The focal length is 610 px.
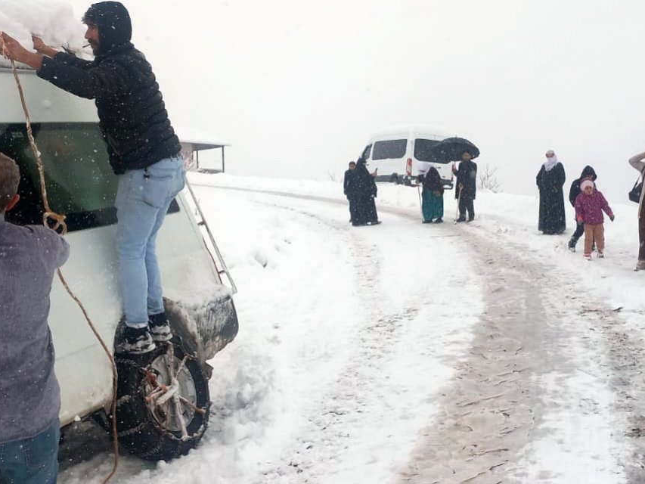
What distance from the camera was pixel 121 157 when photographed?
3.21m

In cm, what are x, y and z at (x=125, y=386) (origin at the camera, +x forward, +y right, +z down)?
(321, -103, 76)

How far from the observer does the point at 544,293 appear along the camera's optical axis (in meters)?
7.25

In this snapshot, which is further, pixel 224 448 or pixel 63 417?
pixel 224 448

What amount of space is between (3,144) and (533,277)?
6.82m

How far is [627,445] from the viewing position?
3.46m

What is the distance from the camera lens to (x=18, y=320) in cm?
197

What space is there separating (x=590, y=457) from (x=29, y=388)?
2.88 meters

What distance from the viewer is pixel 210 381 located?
4.71 m

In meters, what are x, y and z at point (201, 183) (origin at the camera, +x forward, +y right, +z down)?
(29.02, -5.72, -2.77)

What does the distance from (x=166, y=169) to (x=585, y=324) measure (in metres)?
4.47

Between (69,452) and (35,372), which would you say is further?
(69,452)

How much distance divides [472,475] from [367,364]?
6.20 feet

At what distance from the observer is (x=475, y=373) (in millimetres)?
4703

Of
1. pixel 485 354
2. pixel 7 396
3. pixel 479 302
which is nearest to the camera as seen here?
pixel 7 396

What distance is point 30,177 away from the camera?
3.03 m

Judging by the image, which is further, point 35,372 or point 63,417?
point 63,417

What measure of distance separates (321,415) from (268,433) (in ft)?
1.47

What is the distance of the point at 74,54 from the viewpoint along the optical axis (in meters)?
3.28

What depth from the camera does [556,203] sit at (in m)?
12.3

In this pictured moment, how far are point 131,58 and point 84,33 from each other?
45cm

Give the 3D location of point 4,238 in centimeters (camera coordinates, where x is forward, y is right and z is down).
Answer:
(194, -100, -1)

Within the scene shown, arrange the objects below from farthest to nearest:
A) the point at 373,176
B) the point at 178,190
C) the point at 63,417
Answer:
the point at 373,176 > the point at 178,190 > the point at 63,417
